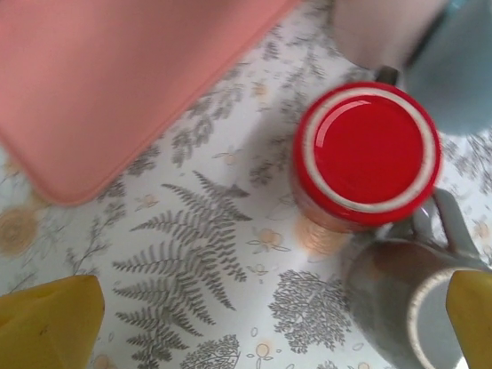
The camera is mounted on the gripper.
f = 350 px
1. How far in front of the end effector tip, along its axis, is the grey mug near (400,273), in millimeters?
66
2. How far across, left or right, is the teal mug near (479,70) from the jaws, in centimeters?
12 to the right
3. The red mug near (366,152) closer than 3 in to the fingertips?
no
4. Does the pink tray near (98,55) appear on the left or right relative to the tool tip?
left
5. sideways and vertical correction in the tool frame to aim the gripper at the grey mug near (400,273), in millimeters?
66 to the right, then 57 down
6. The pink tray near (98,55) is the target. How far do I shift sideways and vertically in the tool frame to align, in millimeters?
154 to the left, then 24 up
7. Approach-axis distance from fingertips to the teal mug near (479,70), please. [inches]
5
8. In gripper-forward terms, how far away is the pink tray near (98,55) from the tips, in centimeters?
25
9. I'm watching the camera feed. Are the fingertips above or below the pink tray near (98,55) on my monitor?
below
